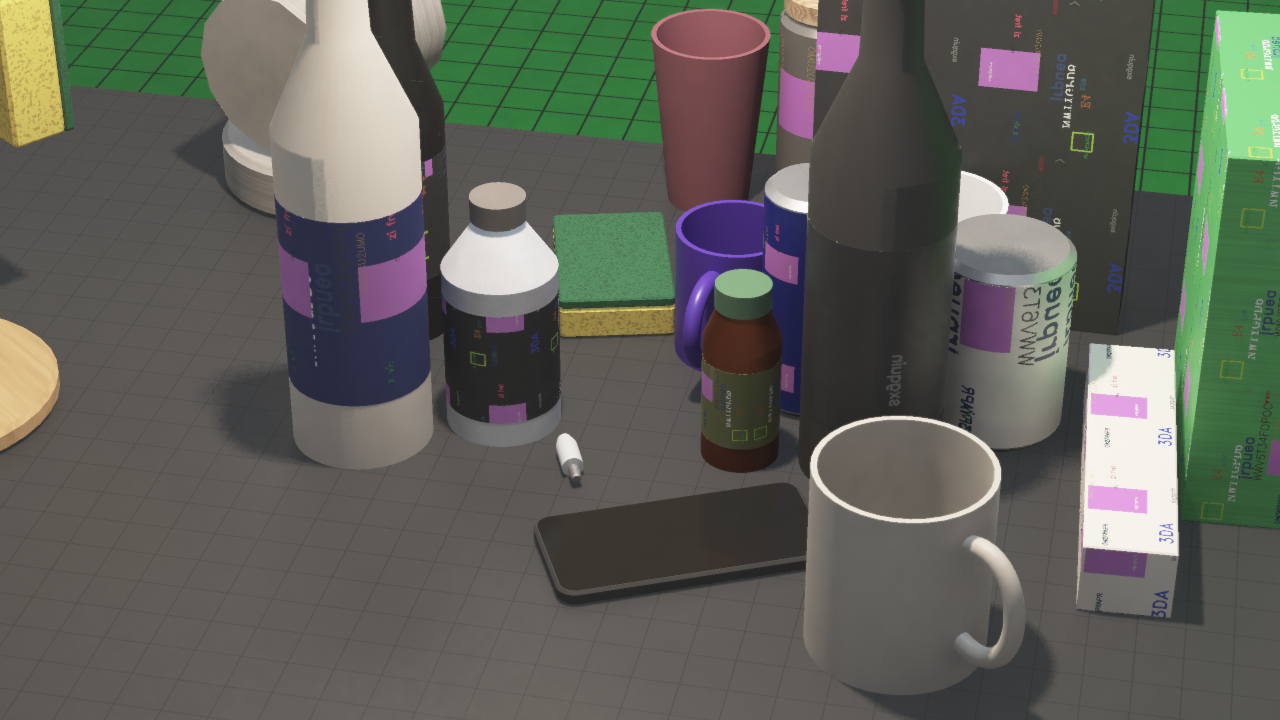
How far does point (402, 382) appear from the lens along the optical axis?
141.8 centimetres

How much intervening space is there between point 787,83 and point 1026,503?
1.136 feet

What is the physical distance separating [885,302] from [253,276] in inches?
17.34

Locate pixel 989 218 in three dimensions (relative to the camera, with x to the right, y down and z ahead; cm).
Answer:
(18.7, -7.6, 144.4)

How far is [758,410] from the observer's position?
1.415 metres

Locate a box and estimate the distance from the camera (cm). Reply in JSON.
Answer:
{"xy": [1128, 482], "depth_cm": 135.7}

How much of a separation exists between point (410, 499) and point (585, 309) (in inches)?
7.34

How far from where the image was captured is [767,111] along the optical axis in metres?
3.412

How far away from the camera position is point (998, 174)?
1516 millimetres

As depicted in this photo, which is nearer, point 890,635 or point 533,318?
point 890,635

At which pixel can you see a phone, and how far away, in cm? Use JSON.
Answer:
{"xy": [674, 542], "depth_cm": 136.6}

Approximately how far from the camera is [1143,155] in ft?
10.864

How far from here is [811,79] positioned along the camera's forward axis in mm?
1615

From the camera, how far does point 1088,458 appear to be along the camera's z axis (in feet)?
4.513

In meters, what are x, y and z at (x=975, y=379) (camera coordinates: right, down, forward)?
(0.178, 0.010, 1.426)

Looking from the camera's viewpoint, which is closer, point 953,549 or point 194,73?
point 953,549

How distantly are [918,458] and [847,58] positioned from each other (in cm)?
29.1

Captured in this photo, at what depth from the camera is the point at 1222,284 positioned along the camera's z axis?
1.320 meters

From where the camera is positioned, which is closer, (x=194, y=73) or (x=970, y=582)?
(x=970, y=582)
